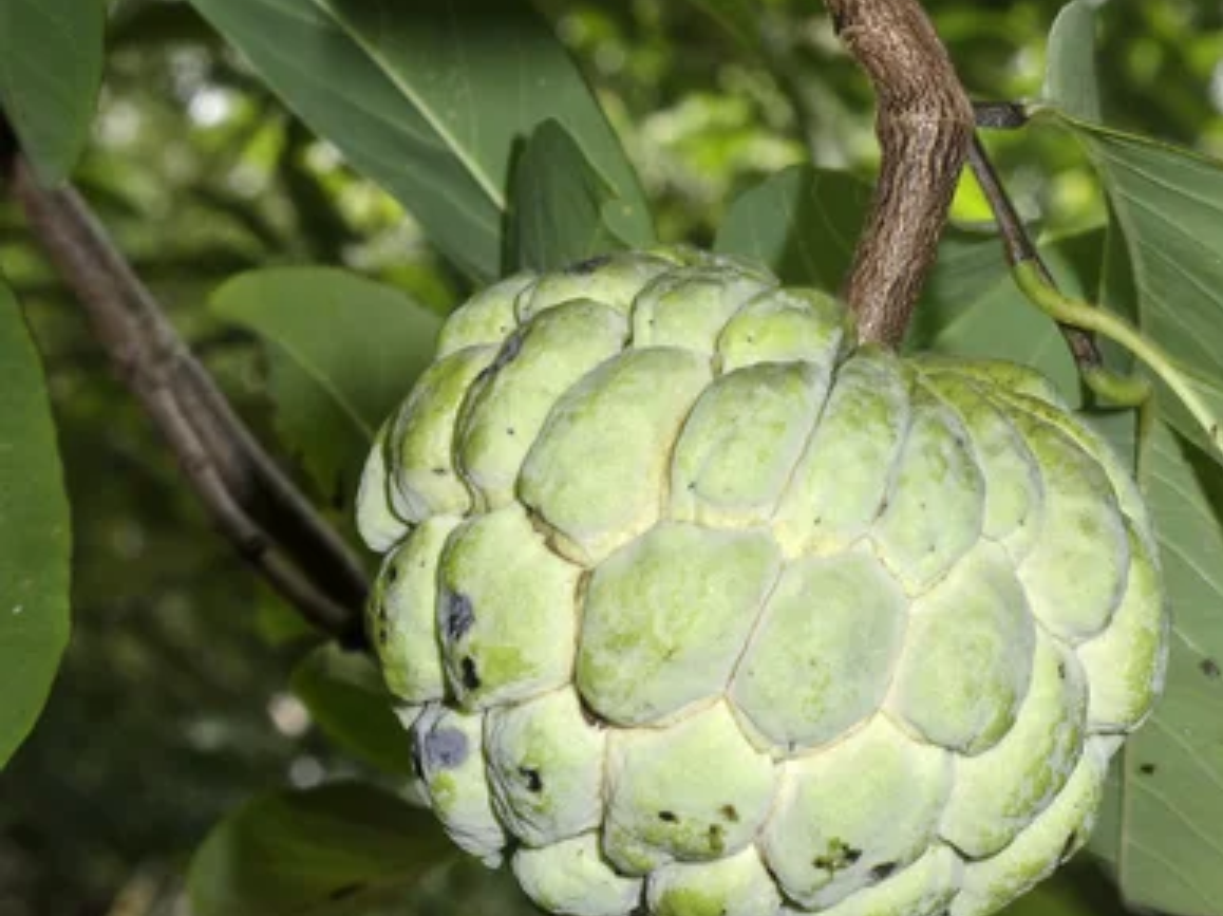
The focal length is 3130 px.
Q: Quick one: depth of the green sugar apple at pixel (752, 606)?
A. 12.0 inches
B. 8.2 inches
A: A
